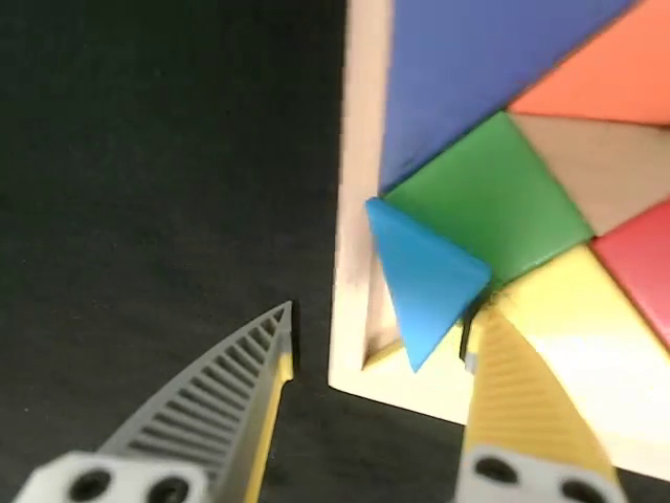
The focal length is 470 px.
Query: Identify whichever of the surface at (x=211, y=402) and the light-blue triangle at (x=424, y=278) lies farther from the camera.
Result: The light-blue triangle at (x=424, y=278).
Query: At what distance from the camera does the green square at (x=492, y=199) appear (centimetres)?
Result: Around 12.6 centimetres.
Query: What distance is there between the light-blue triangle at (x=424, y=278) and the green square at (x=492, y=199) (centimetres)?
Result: Around 2.8 centimetres.
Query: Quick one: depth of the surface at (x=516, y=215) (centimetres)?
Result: Around 12.5 centimetres.
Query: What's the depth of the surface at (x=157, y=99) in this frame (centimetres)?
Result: Around 16.3 centimetres.
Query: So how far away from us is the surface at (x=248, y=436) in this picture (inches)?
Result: Around 3.6 inches.
